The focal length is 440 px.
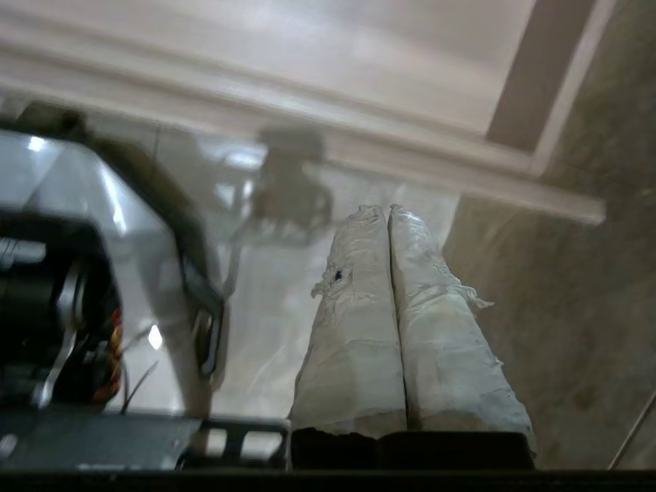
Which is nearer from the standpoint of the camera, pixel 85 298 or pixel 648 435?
pixel 648 435

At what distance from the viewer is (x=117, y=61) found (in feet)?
1.50

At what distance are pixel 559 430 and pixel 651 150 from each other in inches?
12.46

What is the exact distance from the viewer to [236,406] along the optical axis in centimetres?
102.9

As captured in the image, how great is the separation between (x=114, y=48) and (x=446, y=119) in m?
0.37

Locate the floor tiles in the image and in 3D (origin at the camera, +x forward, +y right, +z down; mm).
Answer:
[292,329], at (960, -77, 180)

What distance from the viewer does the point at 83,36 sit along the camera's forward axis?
45.1 centimetres

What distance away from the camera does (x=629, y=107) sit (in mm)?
466

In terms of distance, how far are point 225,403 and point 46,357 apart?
1.441 ft

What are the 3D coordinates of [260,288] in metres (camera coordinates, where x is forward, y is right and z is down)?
(0.896, -0.135, 0.086)

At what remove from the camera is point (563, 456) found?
472mm

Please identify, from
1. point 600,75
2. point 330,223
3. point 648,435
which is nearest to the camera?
point 648,435

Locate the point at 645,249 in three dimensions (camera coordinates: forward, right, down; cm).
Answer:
(41.4, 31.0, 0.3)

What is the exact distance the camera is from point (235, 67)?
0.47m

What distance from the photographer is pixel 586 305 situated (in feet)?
1.56

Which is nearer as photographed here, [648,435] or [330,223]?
[648,435]

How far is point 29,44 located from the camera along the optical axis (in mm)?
423

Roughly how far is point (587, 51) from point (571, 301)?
27.1cm
